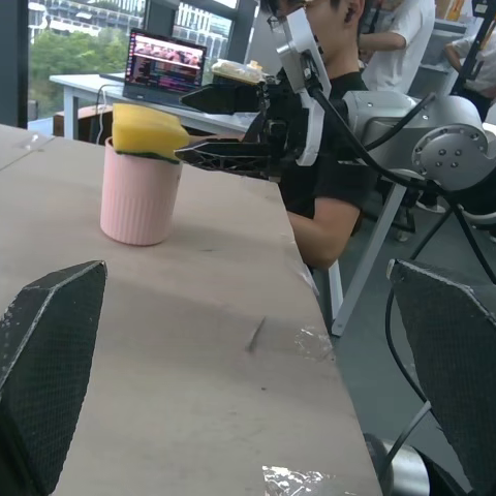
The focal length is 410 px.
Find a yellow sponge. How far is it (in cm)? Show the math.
Position in the image: (144, 131)
Opposite edges: (112, 127), (188, 137)
Span in the image = √((188 - 112)² + (137 - 127)²) = 77 px
True span ≈ 6.6 cm
Depth = focal length × true span / span in the image = 410 × 6.6 / 77 = 35.1 cm
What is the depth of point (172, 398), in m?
0.253
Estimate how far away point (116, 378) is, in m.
0.256
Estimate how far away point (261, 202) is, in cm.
59.9
